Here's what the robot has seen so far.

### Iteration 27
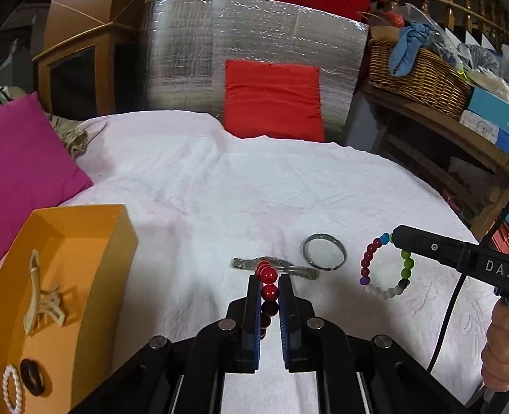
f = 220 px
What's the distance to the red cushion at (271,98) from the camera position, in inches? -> 30.6 inches.
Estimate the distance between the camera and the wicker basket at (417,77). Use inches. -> 20.0 inches.
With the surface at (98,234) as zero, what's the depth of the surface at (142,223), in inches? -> 1.9 inches.

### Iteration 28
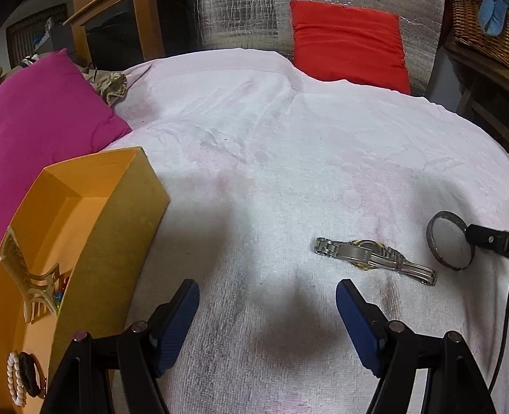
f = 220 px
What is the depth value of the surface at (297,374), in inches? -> 4.0 inches.
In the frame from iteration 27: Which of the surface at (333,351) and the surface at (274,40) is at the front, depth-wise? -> The surface at (333,351).
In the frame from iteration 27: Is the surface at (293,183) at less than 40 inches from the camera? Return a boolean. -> True
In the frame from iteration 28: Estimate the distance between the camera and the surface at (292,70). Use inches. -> 17.1 inches.
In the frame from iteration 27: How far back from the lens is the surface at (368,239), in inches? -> 12.4 inches.
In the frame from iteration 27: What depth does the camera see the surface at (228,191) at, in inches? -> 15.5 inches.
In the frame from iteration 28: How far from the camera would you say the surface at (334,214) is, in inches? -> 7.0 inches.
